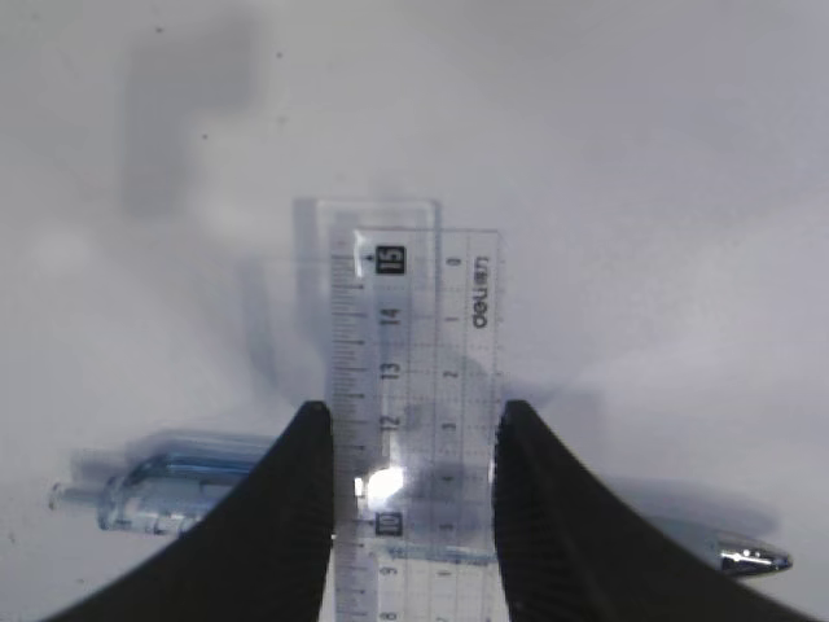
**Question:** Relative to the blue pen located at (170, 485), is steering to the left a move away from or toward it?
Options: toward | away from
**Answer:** toward

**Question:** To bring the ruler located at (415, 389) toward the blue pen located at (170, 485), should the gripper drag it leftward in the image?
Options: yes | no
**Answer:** yes

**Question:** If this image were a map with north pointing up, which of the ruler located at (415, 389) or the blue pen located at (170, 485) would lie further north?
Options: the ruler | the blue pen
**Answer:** the ruler

